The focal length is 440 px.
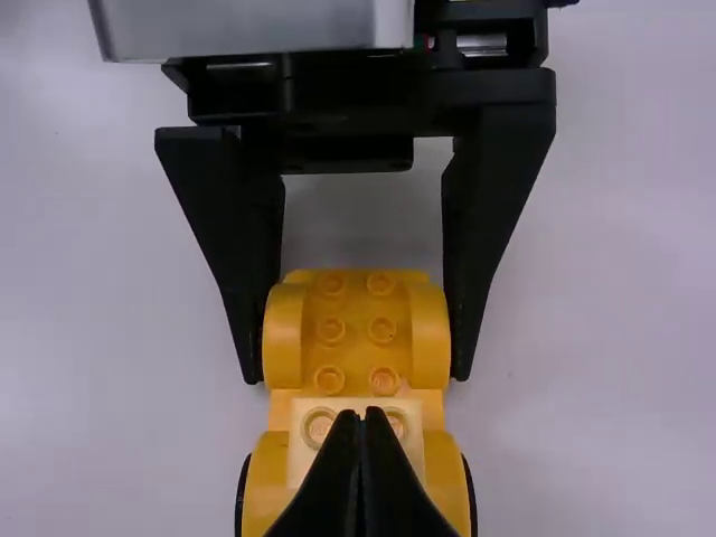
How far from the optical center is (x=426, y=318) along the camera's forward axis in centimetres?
12.7

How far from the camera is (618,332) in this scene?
0.16 meters

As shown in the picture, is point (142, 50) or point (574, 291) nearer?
point (142, 50)

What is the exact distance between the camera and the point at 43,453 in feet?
0.45

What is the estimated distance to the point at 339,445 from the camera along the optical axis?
0.07 m

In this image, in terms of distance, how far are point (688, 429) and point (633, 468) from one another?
0.082 feet

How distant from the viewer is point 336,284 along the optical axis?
0.14 m

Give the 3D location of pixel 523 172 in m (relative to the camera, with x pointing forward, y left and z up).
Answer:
(0.108, -0.040, 0.025)

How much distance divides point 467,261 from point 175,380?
105 millimetres

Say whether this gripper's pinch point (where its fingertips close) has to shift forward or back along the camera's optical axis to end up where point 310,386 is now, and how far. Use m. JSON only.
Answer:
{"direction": "forward", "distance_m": 0.035}

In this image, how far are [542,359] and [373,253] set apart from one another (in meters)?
0.07

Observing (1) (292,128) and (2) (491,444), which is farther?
(2) (491,444)

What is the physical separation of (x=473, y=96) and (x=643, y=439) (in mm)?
123

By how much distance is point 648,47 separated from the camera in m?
0.24

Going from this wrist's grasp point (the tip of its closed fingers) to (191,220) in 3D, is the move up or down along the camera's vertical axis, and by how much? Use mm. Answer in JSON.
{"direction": "up", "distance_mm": 49}

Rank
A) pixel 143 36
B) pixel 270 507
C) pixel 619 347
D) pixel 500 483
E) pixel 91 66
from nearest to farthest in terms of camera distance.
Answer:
pixel 143 36 < pixel 270 507 < pixel 500 483 < pixel 619 347 < pixel 91 66

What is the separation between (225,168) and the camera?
11.0 cm

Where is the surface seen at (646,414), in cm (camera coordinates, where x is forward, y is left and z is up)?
(14.6, -9.6, -4.7)

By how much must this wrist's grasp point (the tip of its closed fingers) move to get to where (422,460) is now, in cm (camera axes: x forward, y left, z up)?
(1.1, -1.5, -1.0)

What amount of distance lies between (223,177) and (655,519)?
0.16 metres

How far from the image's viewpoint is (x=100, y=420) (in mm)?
143

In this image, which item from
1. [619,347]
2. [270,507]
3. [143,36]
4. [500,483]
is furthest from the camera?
[619,347]

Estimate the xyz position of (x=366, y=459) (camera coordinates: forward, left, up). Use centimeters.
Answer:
(7.1, -0.1, -3.0)

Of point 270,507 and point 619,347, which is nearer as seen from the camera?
point 270,507

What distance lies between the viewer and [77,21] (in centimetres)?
25.1

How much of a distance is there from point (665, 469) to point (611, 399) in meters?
0.02

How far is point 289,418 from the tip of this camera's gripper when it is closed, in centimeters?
3.6
